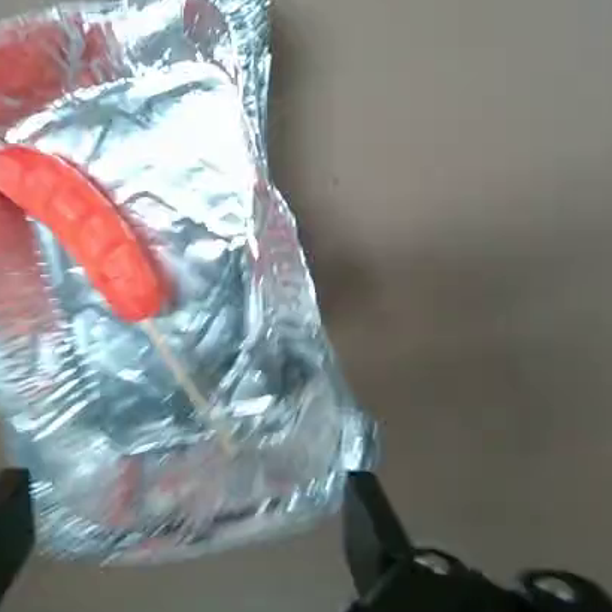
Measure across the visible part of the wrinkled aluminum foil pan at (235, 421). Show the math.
True size ≈ 23.6 cm
Edges: (57, 5), (237, 543)
Size in pixels = √((237 − 57)² + (543 − 5)²) = 567 px
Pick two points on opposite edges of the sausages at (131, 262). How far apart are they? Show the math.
True size ≈ 3.0 cm
Edges: (99, 291), (149, 246)
Size in pixels = √((149 − 99)² + (291 − 246)²) = 67 px
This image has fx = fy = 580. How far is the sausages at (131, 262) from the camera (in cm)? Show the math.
Distance = focal length × true size / size in pixels = 580 × 3.0 / 67 = 26.0 cm
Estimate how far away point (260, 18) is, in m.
0.22
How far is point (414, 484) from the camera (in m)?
0.29
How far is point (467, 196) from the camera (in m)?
0.26
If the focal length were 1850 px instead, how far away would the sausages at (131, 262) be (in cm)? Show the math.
Distance = focal length × true size / size in pixels = 1850 × 3.0 / 67 = 82.8 cm
